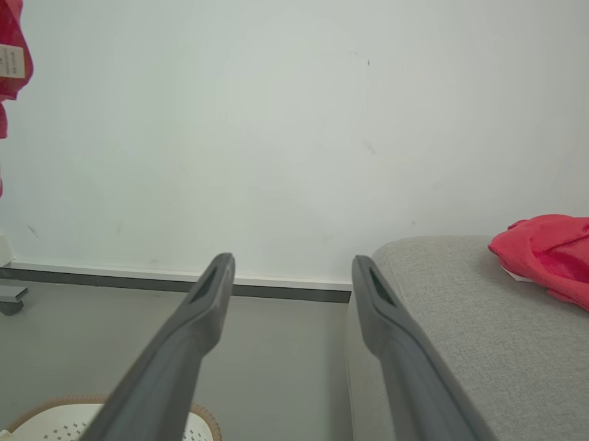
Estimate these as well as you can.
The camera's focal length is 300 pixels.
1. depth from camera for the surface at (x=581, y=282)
281mm
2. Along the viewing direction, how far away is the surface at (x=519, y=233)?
336mm
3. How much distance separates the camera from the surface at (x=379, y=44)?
592mm
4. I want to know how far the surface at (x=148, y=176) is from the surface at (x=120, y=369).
445mm
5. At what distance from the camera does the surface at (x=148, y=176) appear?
742mm
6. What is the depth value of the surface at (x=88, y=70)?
655mm
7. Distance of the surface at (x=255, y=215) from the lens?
761mm
